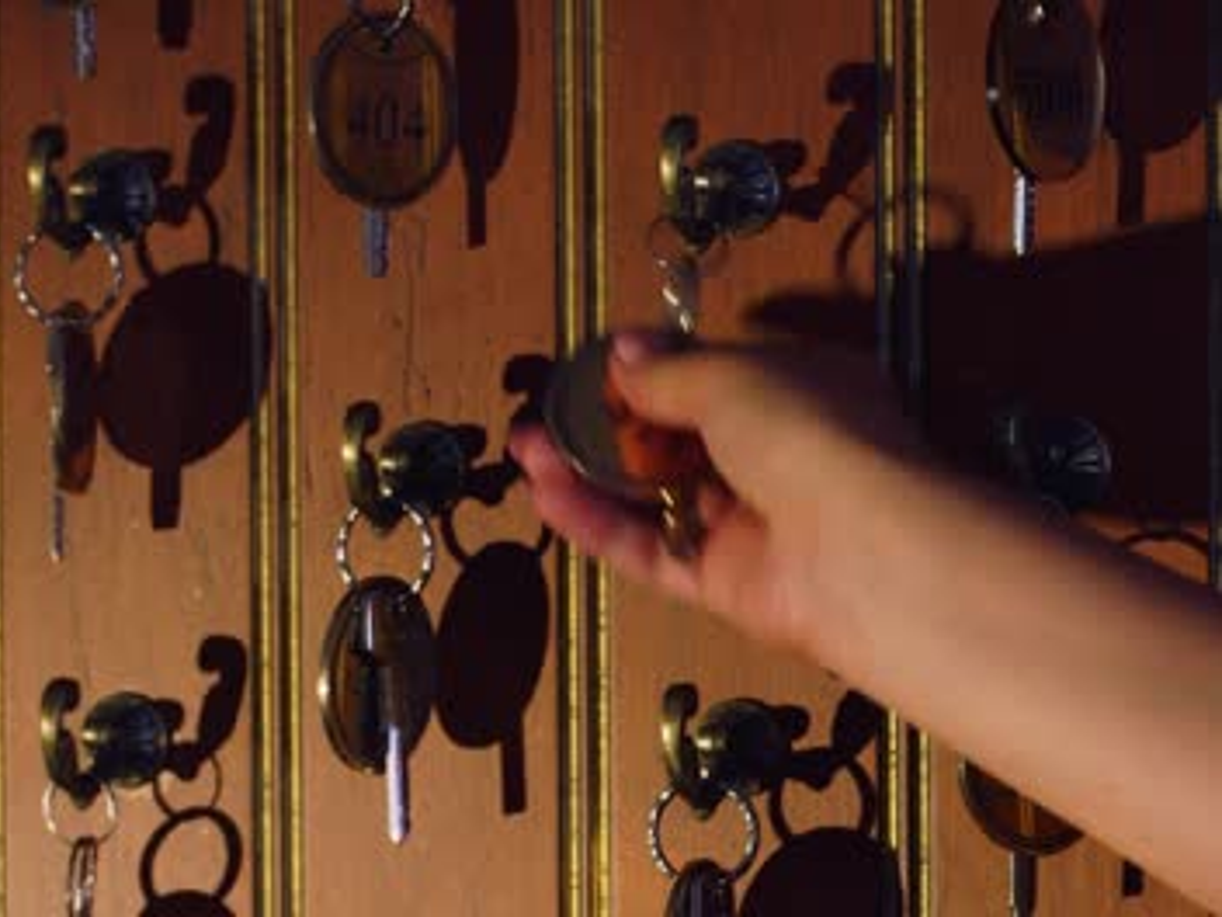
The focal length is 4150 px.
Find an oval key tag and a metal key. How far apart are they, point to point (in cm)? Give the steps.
Oval key tag: at (373, 668), depth ≈ 111.6 cm
Metal key: at (390, 717), depth ≈ 111.7 cm
Difference in the image plane ≈ 1.4 cm
Depth difference = 111.7 - 111.6 = 0.1 cm
Straight-line distance = √(difference in the image plane² + depth difference²) = √(1.4² + 0.1²) = 1.4 cm
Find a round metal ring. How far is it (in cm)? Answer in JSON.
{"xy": [32, 300], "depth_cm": 116.6}
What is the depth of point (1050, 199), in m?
1.107
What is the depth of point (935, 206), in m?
1.108
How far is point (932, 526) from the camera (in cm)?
89.1
